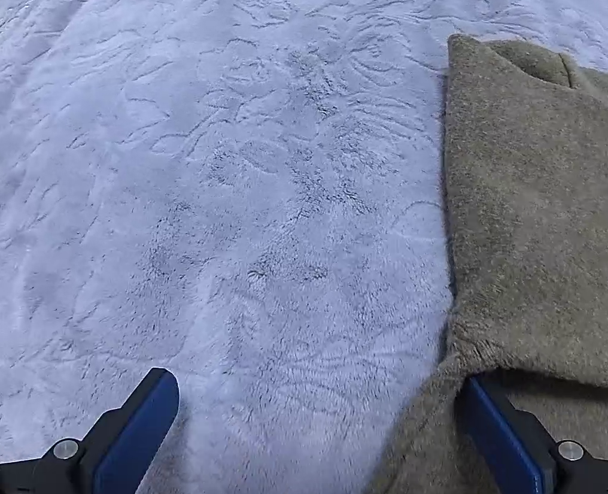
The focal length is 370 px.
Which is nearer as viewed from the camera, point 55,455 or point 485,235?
point 55,455

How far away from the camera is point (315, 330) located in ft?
0.381

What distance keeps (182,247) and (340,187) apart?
0.208ft

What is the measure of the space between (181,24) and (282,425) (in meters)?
0.220

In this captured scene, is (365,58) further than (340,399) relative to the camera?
Yes

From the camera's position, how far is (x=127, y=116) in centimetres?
16.3

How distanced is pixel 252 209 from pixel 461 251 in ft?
0.253

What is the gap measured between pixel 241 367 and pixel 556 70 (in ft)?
0.646

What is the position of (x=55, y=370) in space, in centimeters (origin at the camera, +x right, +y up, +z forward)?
(-10.5, -5.0, 12.2)

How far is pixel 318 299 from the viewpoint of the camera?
12.0 centimetres

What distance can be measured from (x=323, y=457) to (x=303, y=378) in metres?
0.027

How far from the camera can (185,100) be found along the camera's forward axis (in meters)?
0.162

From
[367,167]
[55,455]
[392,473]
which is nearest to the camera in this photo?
[55,455]

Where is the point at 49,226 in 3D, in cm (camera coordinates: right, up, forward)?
(-12.1, 1.2, 14.4)

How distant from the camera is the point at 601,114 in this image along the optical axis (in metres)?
0.123

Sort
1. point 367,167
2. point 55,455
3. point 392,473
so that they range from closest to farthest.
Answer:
point 55,455
point 392,473
point 367,167

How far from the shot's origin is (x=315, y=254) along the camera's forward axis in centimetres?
12.7

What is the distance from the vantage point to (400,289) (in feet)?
0.390

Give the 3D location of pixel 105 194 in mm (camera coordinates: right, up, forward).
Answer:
(-89, 24, 146)

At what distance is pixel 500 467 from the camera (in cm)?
7.2

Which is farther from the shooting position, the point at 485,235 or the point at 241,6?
the point at 241,6

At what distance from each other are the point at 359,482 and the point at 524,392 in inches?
2.40

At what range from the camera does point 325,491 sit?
100 mm
